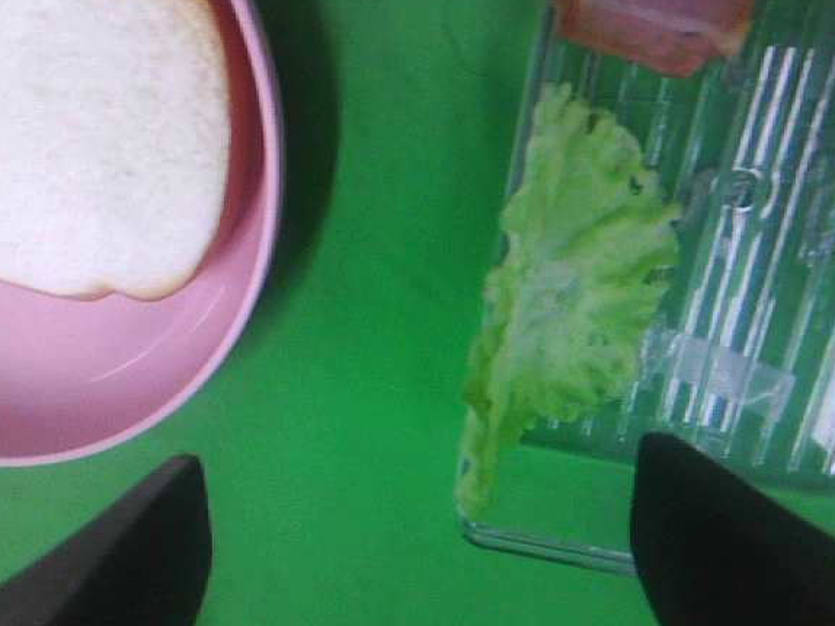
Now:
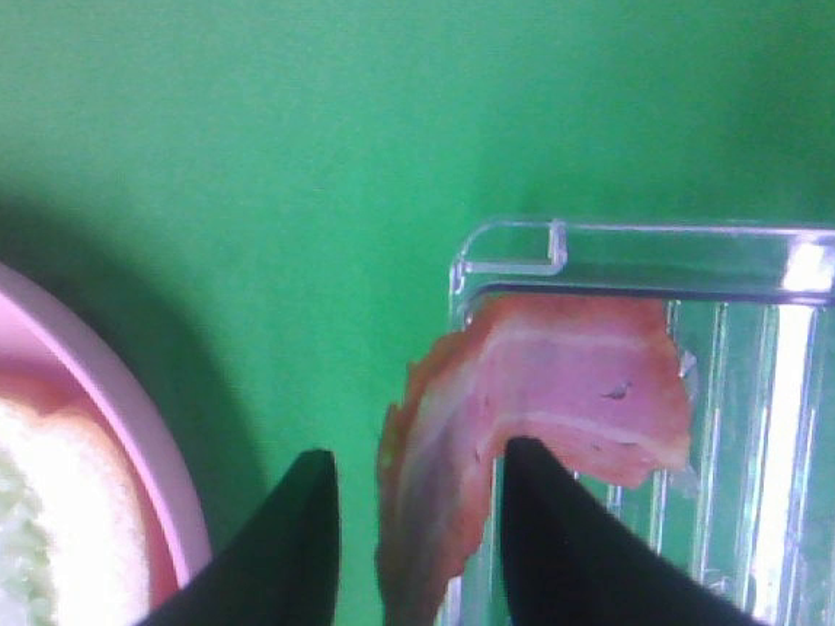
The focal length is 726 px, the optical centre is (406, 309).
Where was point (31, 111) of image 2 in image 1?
out of view
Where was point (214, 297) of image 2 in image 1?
out of view
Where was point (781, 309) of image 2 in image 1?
out of view
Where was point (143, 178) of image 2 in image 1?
out of view
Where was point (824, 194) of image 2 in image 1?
out of view
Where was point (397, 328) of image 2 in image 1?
out of view
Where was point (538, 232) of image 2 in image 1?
out of view
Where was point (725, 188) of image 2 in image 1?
out of view
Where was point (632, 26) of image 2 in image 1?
out of view
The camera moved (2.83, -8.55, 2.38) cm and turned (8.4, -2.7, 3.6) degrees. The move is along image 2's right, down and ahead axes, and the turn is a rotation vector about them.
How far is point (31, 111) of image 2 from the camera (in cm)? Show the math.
In image 1: out of view, so can't triangulate
Depth ≈ 21.0 cm
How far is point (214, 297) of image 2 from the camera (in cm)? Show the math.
In image 1: out of view, so can't triangulate
Depth ≈ 21.0 cm
